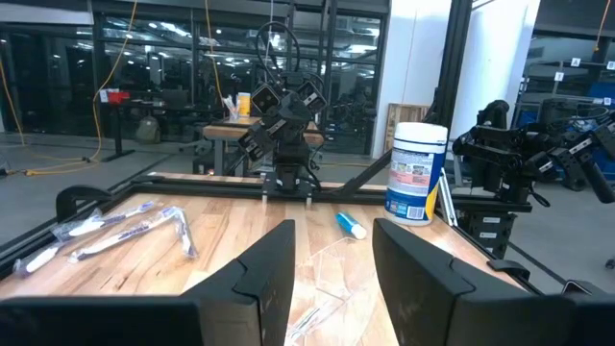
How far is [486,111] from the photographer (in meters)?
2.59

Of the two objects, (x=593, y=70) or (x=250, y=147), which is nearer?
(x=250, y=147)

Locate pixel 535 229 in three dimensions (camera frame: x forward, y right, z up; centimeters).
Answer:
(298.9, 219.5, -51.5)

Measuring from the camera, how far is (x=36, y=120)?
15.223 feet

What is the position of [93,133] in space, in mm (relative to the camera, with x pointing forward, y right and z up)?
(4748, -3323, 662)

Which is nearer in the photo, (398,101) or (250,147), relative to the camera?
(250,147)

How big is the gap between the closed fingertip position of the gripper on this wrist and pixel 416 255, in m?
0.04

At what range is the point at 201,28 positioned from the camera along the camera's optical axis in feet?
14.69

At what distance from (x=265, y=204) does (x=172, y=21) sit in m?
4.72

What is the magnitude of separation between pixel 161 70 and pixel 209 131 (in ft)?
10.58

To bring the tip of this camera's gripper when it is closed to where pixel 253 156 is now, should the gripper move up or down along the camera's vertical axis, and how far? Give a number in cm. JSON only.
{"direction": "up", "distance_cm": 5.8}

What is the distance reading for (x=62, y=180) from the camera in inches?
130.44

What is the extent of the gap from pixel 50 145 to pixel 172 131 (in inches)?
65.66

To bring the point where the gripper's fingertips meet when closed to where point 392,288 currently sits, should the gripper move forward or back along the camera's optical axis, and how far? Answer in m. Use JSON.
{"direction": "back", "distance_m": 0.021}

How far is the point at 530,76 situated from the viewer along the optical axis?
4.36 meters

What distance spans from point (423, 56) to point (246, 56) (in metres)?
2.71

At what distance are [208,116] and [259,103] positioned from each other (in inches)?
172.46

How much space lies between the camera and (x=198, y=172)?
8.648 ft

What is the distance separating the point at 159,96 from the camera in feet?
13.99

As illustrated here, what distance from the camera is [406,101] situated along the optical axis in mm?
4966

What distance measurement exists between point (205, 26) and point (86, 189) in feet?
14.98

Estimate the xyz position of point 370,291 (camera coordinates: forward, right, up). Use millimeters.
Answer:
(432, 85, -161)

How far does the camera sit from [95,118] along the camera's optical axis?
4509 mm

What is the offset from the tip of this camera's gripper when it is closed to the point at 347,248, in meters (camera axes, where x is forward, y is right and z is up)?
(0.442, 0.057, -0.109)

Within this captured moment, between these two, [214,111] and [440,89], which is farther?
[214,111]

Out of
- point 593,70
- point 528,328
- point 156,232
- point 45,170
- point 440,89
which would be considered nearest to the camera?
point 528,328

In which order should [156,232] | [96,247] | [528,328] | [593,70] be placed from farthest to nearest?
1. [593,70]
2. [156,232]
3. [96,247]
4. [528,328]
